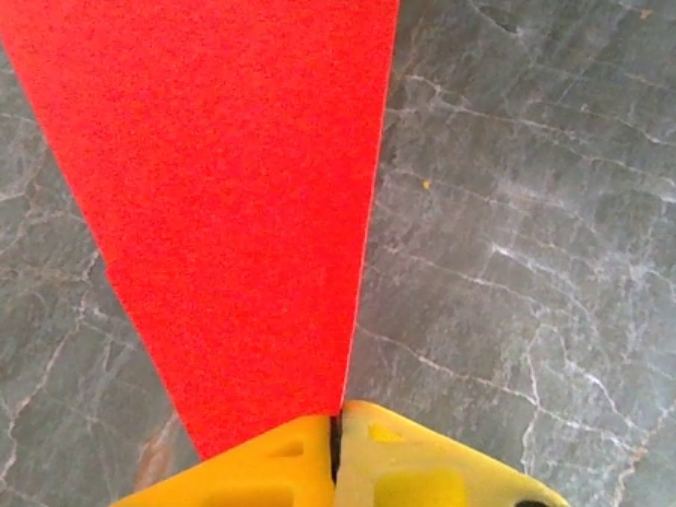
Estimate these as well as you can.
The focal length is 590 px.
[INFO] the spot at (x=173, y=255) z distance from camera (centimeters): 12.4
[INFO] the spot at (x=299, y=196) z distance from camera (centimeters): 12.0
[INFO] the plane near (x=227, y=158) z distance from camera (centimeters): 12.3
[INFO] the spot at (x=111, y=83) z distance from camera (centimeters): 13.0
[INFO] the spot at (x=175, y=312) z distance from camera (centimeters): 12.3
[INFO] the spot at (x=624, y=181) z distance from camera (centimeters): 12.0
